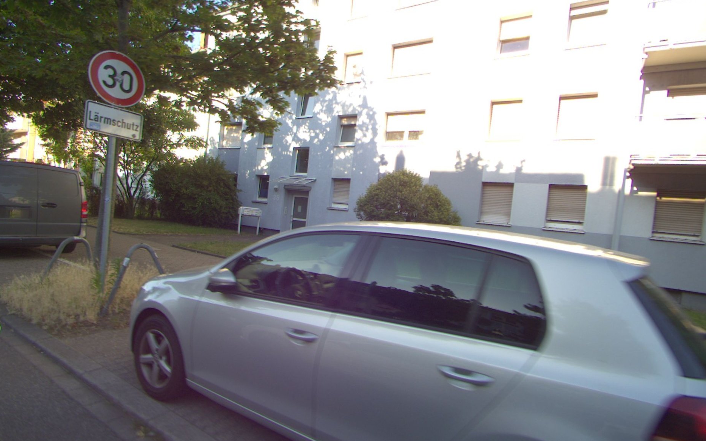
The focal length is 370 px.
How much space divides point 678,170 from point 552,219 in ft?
10.9

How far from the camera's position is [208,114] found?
616cm

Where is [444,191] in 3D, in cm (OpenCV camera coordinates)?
(336, -101, 1382)

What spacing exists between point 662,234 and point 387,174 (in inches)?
361

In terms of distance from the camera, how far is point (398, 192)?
1198 centimetres

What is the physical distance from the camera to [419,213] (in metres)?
11.8

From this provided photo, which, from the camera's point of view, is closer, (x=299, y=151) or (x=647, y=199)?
(x=647, y=199)

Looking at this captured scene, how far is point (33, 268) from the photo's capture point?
6.62 meters

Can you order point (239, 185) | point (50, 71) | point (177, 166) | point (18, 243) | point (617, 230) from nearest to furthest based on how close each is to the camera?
point (50, 71), point (18, 243), point (617, 230), point (177, 166), point (239, 185)

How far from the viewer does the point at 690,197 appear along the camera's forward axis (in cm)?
1036

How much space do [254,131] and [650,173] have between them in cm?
1088

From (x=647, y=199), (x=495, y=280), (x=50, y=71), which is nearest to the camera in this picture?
(x=495, y=280)

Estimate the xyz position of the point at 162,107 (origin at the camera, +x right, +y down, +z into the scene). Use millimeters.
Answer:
(-3766, -2161, 7443)

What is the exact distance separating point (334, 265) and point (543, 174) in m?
10.6

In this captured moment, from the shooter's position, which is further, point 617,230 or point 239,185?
point 239,185

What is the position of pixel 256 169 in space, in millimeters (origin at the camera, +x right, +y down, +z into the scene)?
(-5127, -2612, 19861)

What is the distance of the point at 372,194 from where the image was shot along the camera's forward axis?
1234 centimetres

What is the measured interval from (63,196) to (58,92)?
4070 millimetres

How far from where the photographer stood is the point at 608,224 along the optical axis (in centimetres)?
1112

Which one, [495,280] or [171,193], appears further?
[171,193]

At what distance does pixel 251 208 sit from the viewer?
65.5ft

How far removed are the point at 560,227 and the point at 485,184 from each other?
2.76m

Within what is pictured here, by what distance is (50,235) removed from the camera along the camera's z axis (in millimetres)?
7506
